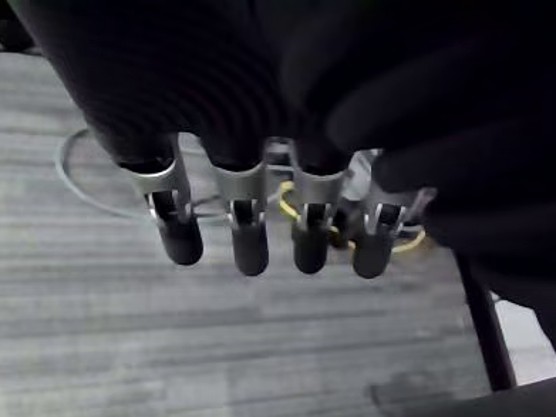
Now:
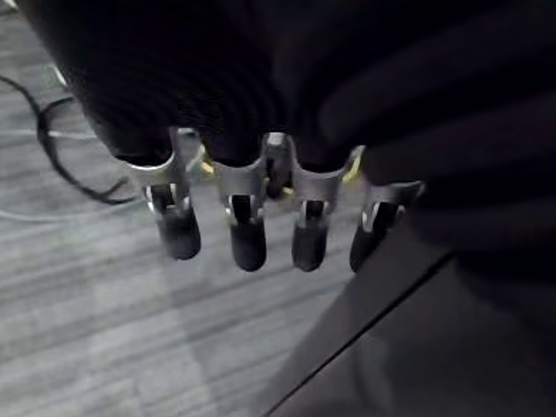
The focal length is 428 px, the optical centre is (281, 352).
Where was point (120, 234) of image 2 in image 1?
hidden
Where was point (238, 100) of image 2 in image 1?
on the gripper
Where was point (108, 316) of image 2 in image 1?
[156, 317]
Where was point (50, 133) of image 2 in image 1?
hidden
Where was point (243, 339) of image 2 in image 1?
[275, 372]
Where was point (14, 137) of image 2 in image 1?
hidden
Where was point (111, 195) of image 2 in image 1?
hidden
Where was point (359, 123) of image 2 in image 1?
on the gripper
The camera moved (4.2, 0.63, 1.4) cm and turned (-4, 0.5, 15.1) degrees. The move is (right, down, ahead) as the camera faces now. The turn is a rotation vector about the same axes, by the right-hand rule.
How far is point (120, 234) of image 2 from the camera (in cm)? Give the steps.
Match in image 1: hidden, so can't triangulate
Depth by eye: about 61.4 cm
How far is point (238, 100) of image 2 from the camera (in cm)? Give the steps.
Match in image 1: it moves with the camera, so can't triangulate
Depth by eye: about 7.0 cm
